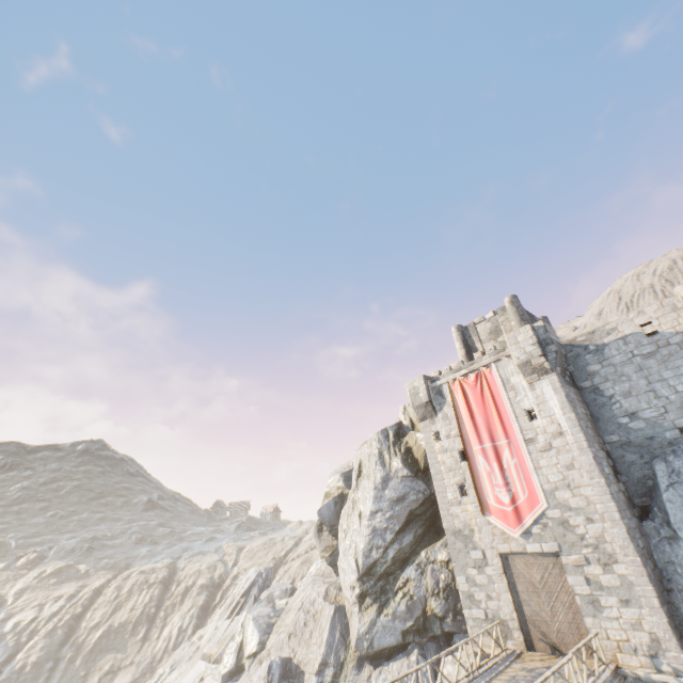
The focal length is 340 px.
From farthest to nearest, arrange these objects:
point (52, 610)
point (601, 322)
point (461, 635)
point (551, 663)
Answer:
1. point (601, 322)
2. point (52, 610)
3. point (461, 635)
4. point (551, 663)

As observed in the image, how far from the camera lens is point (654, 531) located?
15305 millimetres

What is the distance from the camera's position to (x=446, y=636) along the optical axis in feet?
68.0

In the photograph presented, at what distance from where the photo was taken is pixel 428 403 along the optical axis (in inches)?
898

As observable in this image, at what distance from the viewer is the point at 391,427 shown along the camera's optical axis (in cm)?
2855

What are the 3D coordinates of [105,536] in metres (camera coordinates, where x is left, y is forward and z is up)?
(49.40, 71.38, -40.71)

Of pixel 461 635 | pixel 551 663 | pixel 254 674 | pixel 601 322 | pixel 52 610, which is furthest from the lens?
pixel 601 322

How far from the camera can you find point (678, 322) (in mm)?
16844

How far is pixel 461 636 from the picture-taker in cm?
1995

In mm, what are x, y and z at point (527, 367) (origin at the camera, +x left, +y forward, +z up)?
(-10114, 18547, -1420)

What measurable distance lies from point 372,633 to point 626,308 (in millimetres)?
79087

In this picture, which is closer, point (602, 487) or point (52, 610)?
point (602, 487)

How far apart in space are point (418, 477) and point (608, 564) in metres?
11.3

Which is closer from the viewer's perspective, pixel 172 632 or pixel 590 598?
pixel 590 598

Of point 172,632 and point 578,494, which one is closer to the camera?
point 578,494

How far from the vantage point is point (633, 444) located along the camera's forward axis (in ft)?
56.0

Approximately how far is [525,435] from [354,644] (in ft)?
56.8

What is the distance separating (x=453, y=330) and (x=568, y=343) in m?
9.50

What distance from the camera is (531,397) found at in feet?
60.2

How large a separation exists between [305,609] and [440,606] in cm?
1384

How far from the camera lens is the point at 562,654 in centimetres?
1512

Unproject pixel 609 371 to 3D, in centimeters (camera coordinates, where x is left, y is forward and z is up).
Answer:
(-1452, 1847, -164)

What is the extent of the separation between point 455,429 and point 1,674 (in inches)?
2097
